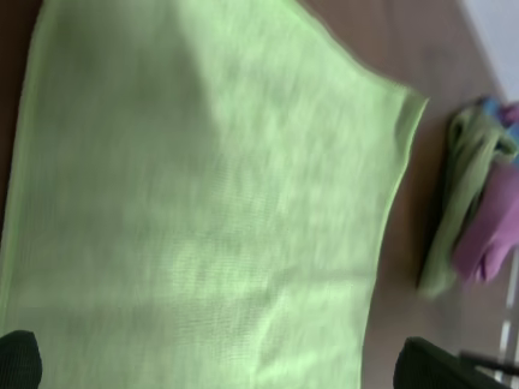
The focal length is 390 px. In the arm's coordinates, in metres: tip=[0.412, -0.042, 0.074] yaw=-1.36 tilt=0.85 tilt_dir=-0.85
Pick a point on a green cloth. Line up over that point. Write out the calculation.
Green cloth: at (215, 137)
Spot straight below the gripper: (60, 287)
Offset right in the image ≈ 0.082 m
Offset up in the image ≈ 0.066 m
Image right, in the arm's axes = (cos(yaw), sin(yaw)) = (cos(-1.36), sin(-1.36)) = (0.209, -0.978)
Image up, in the arm's axes = (-sin(yaw), cos(yaw)) = (0.978, 0.209)
Move = offset right * image right + offset up * image up = 0.082 * (0.209, -0.978) + 0.066 * (0.978, 0.209) = (0.082, -0.066) m
Target = tip + move = (0.412, -0.042) + (0.082, -0.066) = (0.494, -0.108) m
Length of the move = sqrt(0.082^2 + (-0.066)^2) = 0.105 m
Already lined up (within 0.02 m)? 0.105 >= 0.02, so no
